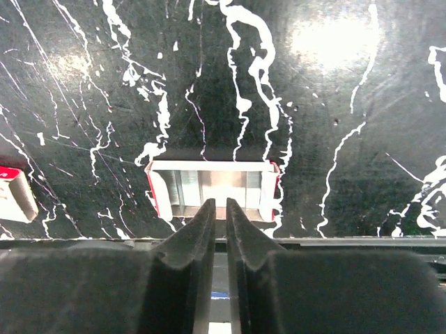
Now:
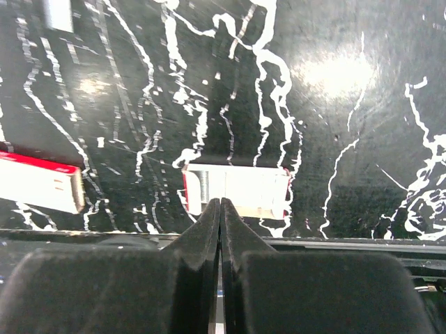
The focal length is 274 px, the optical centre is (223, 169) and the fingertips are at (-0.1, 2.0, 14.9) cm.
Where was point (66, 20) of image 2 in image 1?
out of view
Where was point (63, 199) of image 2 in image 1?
[8, 208]
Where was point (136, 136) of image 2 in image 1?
[82, 129]
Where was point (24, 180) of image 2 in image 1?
out of view
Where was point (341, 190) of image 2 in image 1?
[342, 184]
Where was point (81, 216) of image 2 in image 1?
[39, 223]
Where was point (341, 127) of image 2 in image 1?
[342, 109]
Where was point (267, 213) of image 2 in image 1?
[253, 214]
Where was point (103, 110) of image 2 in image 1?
[34, 98]
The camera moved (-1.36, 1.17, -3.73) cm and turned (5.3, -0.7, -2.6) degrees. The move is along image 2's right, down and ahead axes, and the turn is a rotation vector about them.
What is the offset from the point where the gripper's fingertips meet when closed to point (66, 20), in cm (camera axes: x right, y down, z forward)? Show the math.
Same point in image 1: out of view, so can't triangulate
Depth by eye ≈ 15.0 cm
Right of the camera ≈ -8.7 cm
Down from the camera ≈ -8.3 cm
Offset = (right, down, depth) - fingertips = (-8.7, -8.3, 15.0) - (-0.1, 2.0, 14.9) = (-8.6, -10.3, 0.1) cm
Between the fingers? no
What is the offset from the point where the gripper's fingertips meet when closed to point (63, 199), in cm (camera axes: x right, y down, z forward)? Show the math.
Same point in image 1: (8, 208)
Lens distortion: small
With the camera's turn undone = (8, 208) rotated by (-5.3, 0.7, 2.6) degrees = (8, 224)
Disparity in x = 8 - 63 = -55 px
Pixels from centre = 8 - 223 = -215 px
Depth = (focal length · move right - pixels from centre · move ahead) / disparity = (274 · (-1.36) - (-215) · (-3.73)) / (-55) = (-372.64 - 801.95) / (-55) = -1174.59 / (-55) = 21.4 cm
Right of the camera ≈ -12.6 cm
Down from the camera ≈ 2.3 cm
Offset = (right, down, depth) - fingertips = (-12.6, 2.3, 21.4) - (-0.1, 2.0, 14.9) = (-12.5, 0.3, 6.5) cm
Between the fingers? no
